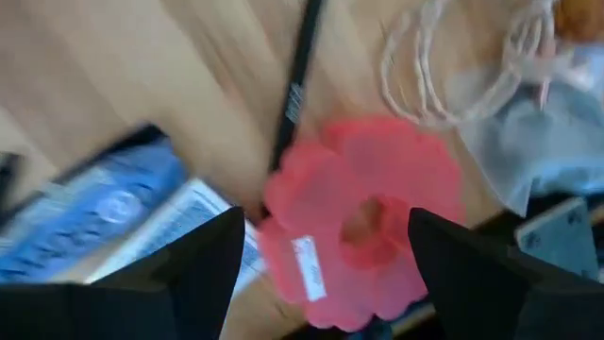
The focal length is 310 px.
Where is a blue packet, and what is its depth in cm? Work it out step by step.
Location: (99, 201)
Edges: (63, 175), (104, 243)
Size in pixels = √((104 − 63)² + (243 − 175)²) = 79 px
True size ≈ 4.2 cm
Distance from the camera = focal length × true size ÷ size in pixels = 310 × 4.2 ÷ 79 = 16.5 cm
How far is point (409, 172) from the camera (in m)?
0.162
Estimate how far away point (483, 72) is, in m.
0.185
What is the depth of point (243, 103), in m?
0.168
